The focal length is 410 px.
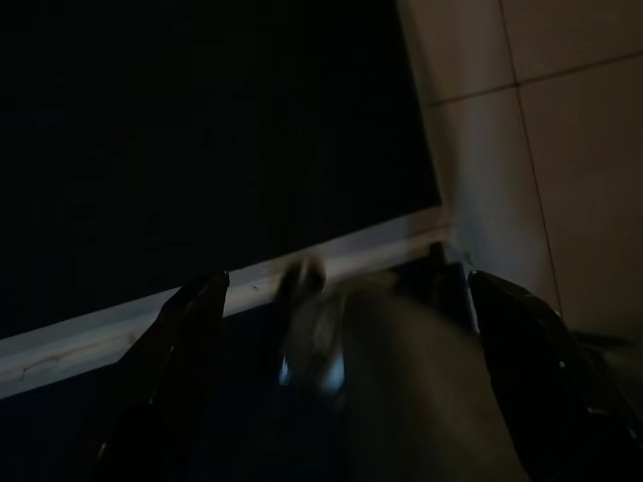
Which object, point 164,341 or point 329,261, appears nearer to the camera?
point 164,341

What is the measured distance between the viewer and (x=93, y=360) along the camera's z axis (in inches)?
21.74

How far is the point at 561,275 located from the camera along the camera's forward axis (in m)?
0.69

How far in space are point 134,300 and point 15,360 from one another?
0.548ft

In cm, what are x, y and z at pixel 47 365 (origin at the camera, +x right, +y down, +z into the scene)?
(-37.0, 16.6, 54.4)

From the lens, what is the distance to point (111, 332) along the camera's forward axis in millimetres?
556

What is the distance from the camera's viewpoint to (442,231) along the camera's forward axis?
2.046ft

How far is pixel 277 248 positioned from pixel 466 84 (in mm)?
383

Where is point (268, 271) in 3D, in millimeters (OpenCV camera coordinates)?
(-81, 45, 587)

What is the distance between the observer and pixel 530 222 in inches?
26.31

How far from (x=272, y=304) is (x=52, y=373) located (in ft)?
1.00

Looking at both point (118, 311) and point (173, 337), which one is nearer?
point (173, 337)

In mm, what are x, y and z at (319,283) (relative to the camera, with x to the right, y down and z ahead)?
(-9, 63, 598)

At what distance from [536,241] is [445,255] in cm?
16.9

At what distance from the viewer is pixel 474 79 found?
0.64 m

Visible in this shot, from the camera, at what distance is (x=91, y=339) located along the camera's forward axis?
55.3 centimetres

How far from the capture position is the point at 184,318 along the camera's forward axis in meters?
0.08

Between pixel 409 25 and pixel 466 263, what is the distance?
0.37 metres

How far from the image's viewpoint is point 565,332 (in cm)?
7.8

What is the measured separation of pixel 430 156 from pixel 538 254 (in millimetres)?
250

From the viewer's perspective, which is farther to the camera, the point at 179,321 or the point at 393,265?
the point at 393,265
